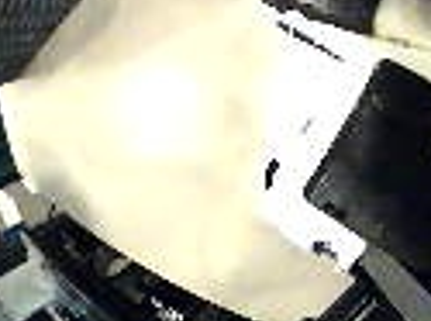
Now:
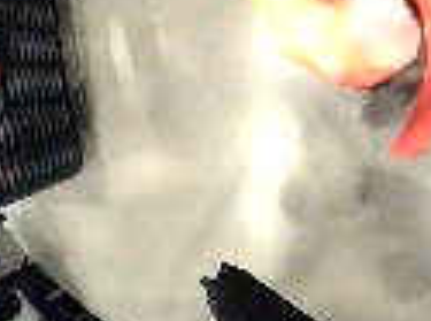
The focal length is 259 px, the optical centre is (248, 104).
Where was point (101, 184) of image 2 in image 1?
out of view
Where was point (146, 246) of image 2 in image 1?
[177, 62]
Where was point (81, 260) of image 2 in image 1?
[83, 154]
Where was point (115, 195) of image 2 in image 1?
out of view
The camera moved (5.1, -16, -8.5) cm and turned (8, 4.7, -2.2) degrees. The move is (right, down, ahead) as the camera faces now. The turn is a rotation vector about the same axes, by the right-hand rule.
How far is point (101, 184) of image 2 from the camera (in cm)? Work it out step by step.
Match in image 1: out of view, so can't triangulate
Depth by eye: about 26.5 cm
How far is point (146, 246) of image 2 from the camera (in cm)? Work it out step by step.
Match in image 1: (177, 62)
Lens distortion: too large to triangulate
Depth by eye: about 24.7 cm
